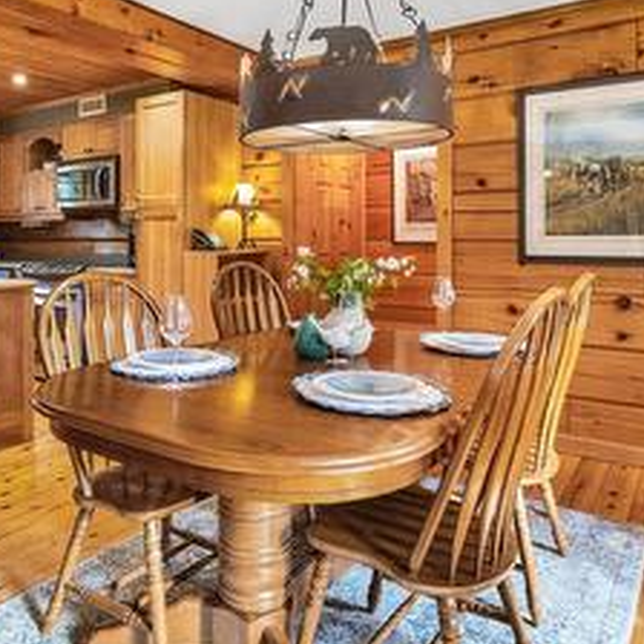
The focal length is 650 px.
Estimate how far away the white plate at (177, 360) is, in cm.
195.6
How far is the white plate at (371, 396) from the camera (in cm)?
151.9
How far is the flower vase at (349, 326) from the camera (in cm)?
202.1
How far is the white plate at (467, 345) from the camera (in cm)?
231.1
